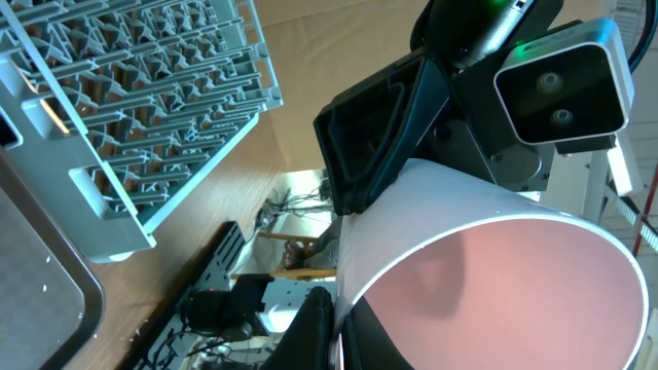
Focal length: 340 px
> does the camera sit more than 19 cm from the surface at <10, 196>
yes
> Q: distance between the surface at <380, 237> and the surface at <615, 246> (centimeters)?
5.7
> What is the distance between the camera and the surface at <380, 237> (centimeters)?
8.7
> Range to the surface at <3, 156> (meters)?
0.318
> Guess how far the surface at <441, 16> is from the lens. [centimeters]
21.9
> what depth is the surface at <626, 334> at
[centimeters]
8.7
